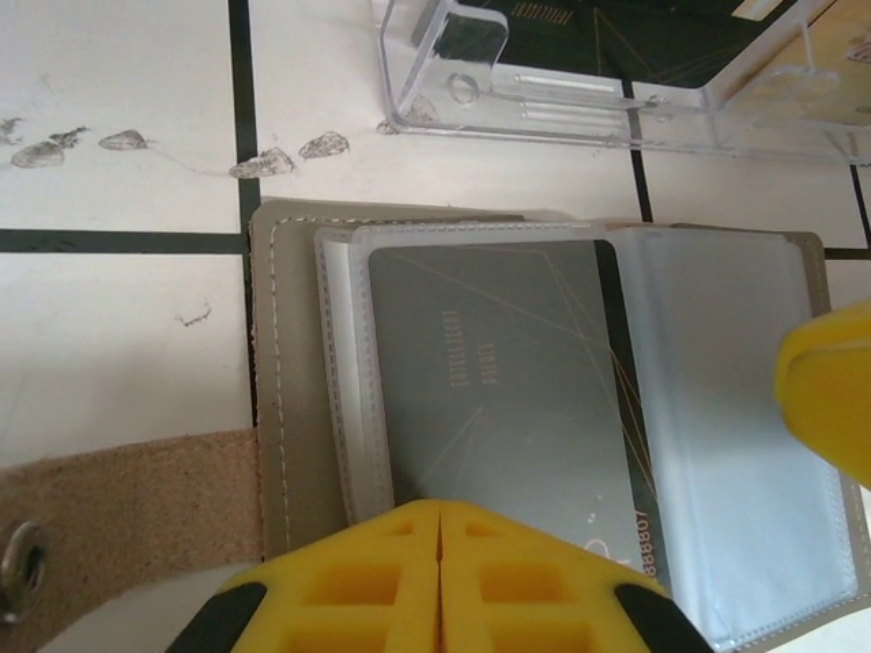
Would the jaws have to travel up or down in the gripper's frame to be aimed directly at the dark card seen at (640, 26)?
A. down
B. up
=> B.
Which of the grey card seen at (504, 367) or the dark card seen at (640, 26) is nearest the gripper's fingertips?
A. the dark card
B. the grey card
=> B.
